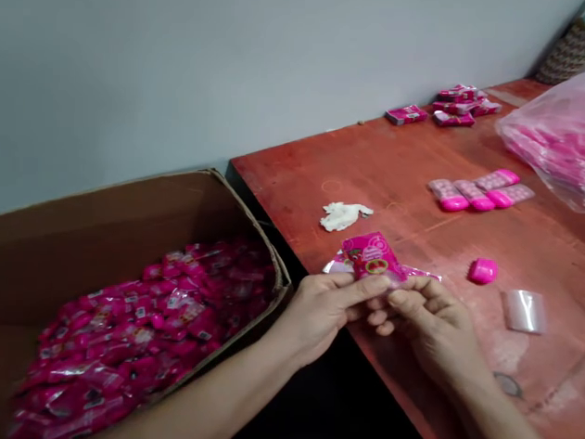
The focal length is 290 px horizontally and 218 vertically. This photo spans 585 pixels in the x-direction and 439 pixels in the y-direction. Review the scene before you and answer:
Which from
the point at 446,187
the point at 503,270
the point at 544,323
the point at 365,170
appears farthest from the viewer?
the point at 365,170

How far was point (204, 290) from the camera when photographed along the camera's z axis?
68.0 centimetres

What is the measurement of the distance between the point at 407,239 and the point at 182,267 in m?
0.507

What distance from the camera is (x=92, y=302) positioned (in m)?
0.740

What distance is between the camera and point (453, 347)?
234 millimetres

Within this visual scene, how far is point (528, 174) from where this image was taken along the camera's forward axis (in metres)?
0.420

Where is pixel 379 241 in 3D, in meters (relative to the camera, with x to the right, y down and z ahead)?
(0.086, 0.029, 0.278)

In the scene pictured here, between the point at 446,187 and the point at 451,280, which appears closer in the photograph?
the point at 451,280

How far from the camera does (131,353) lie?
0.680 meters

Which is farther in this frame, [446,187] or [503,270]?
[446,187]

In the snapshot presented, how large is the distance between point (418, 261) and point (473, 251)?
0.262 feet

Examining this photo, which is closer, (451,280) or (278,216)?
(451,280)

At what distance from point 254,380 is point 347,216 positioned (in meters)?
0.253

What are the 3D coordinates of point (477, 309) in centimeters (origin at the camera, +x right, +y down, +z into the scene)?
(20.9, 13.5, 31.7)

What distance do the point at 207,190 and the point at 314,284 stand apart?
359 millimetres

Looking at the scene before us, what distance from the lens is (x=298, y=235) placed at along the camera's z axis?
0.408 metres

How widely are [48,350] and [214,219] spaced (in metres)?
0.475

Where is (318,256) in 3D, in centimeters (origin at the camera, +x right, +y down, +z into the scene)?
(3.6, 6.1, 38.5)

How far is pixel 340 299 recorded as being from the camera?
0.849 feet

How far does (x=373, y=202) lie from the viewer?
0.426 metres

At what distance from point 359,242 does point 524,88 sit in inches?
29.37

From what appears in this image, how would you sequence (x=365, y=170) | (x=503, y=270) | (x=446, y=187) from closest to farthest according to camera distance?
(x=503, y=270), (x=446, y=187), (x=365, y=170)

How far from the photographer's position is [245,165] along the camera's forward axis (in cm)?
51.4
